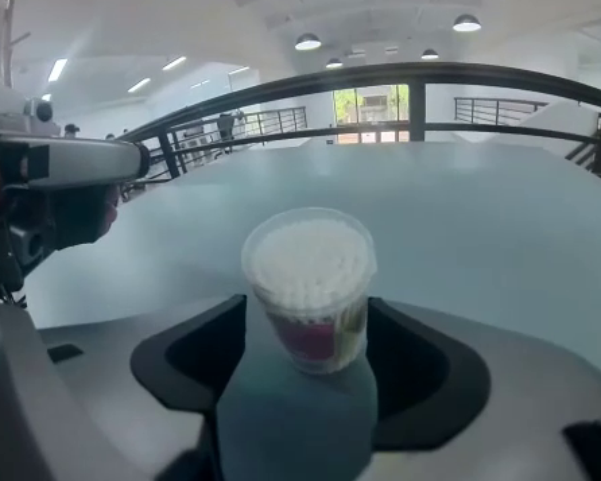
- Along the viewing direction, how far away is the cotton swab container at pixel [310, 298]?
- 0.076 metres
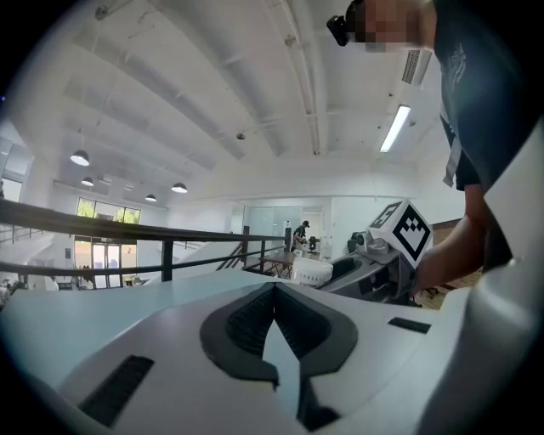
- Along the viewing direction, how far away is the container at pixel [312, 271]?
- 0.153 metres
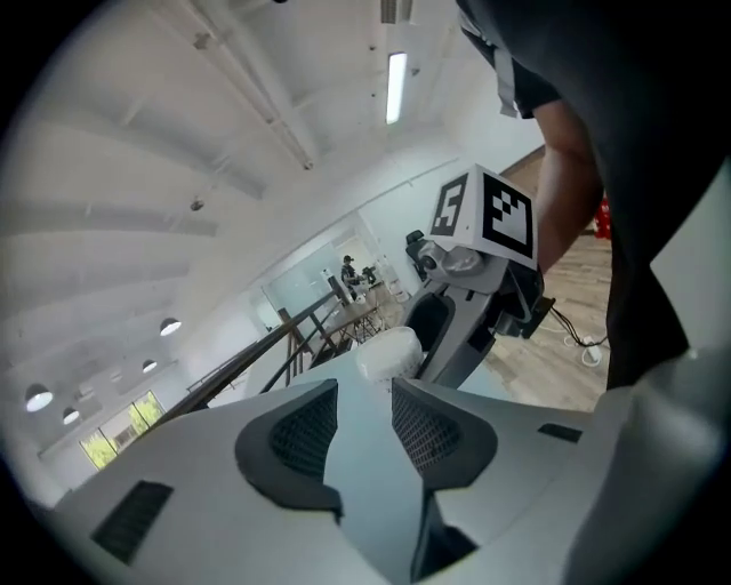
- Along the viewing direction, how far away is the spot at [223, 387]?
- 0.596 metres
